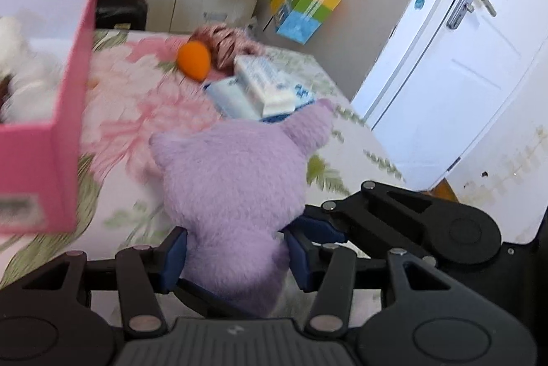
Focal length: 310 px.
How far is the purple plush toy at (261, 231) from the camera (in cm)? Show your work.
True size ≈ 8.9 cm
Endpoints: (239, 120), (276, 301)
Size in the image = sqrt((276 - 239)^2 + (301 - 120)^2) = 185 px
Distance from the camera = focal length * true size / size in the image = 310 * 8.9 / 185 = 14.9 cm
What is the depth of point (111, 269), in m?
0.09
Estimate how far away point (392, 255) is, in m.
0.09
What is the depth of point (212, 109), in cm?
33.9
